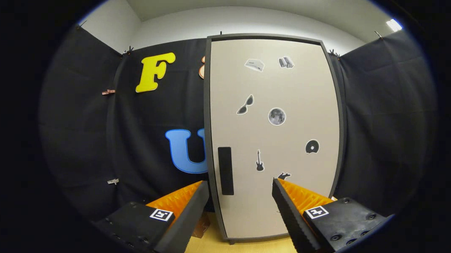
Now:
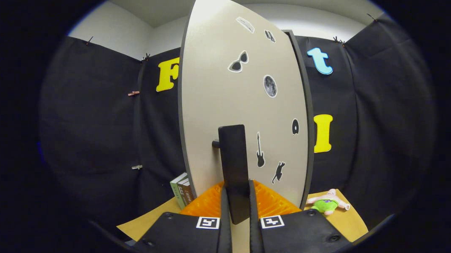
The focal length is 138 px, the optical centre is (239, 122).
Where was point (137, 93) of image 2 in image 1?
[113, 93]
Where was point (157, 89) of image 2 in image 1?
[137, 90]
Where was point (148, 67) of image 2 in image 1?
[129, 63]
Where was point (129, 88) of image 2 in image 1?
[104, 86]
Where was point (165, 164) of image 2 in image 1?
[144, 178]
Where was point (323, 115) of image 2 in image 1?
hidden
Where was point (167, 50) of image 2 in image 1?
[153, 45]
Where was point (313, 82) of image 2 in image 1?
hidden
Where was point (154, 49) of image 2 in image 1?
[139, 43]
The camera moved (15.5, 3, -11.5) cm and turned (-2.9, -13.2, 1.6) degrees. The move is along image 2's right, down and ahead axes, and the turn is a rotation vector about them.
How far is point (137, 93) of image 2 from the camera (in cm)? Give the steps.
Same point in image 1: (113, 93)
Lens distortion: too large to triangulate
Estimated depth ~ 94.9 cm
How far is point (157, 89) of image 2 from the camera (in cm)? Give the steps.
Same point in image 1: (137, 90)
Lens distortion: too large to triangulate
Estimated depth ~ 95.2 cm
